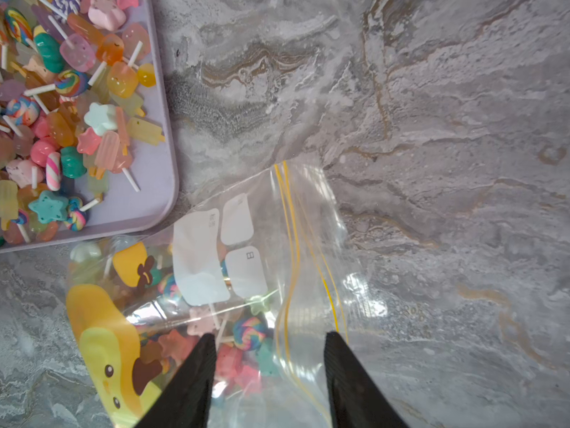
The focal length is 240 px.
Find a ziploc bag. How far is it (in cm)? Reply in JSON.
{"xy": [149, 312], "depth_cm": 15.2}
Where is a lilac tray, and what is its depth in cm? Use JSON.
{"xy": [129, 211], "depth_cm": 19.7}
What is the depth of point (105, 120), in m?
0.180
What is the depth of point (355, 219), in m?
0.171
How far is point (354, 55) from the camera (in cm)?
16.5
